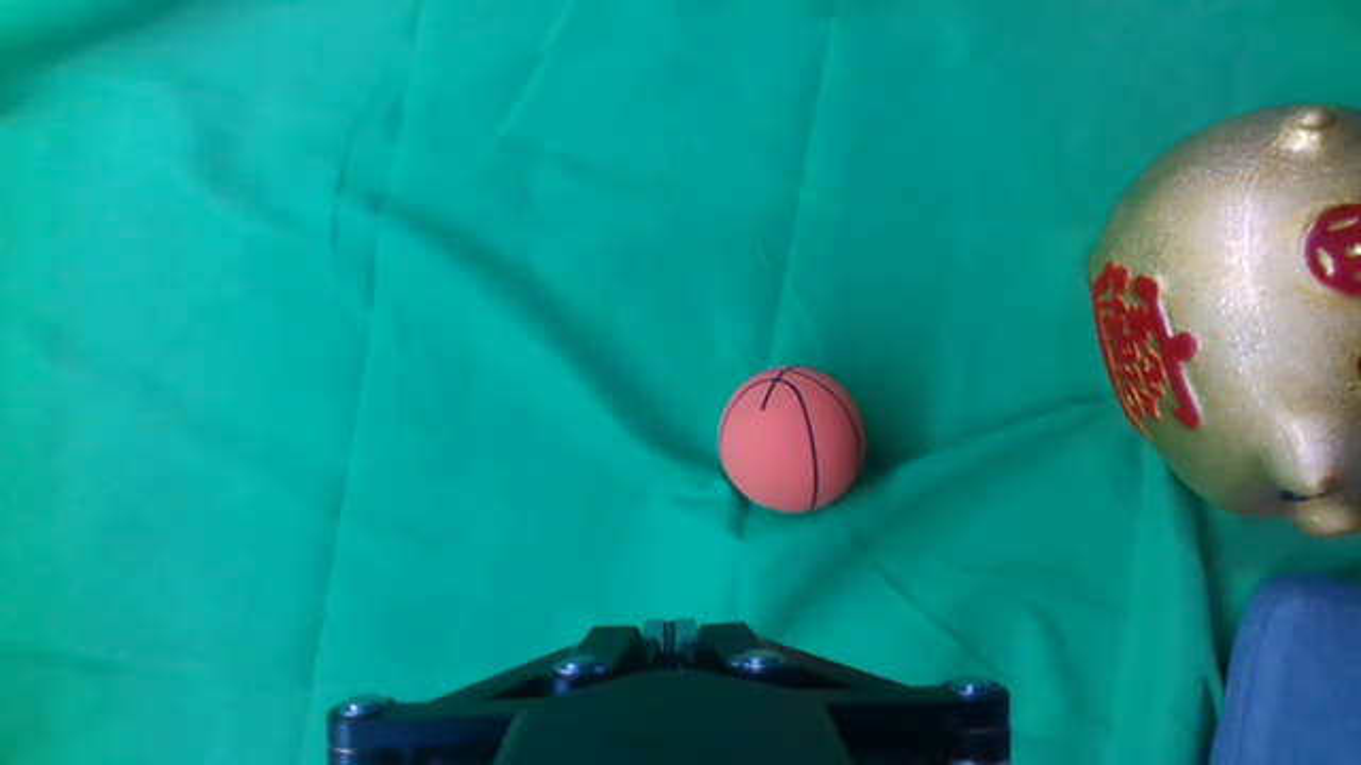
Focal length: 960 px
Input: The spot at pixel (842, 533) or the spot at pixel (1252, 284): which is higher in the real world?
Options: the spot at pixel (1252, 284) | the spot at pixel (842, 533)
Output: the spot at pixel (1252, 284)
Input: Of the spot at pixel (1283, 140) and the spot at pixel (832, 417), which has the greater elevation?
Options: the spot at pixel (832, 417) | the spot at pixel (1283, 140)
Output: the spot at pixel (1283, 140)
